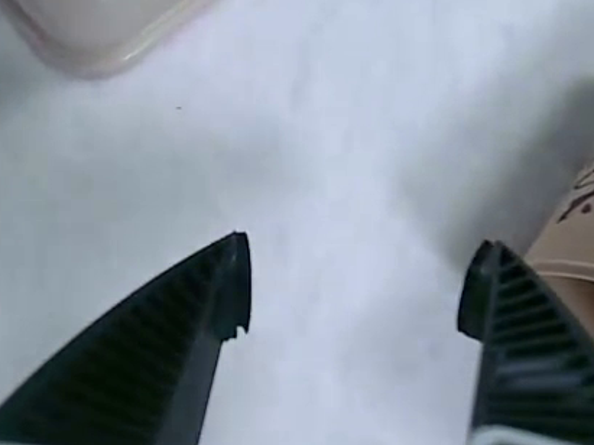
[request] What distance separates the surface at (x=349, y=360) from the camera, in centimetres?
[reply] 17.6 centimetres.
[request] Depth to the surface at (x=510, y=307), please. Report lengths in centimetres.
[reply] Looks like 10.7 centimetres.
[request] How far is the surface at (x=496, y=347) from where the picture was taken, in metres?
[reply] The surface at (x=496, y=347) sits about 0.098 metres away.
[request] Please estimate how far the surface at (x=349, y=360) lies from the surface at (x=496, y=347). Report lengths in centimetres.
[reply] Best guess: 8.2 centimetres.
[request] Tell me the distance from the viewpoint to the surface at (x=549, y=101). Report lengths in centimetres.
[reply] I'd say 18.9 centimetres.
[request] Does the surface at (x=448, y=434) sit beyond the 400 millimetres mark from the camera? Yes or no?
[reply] no
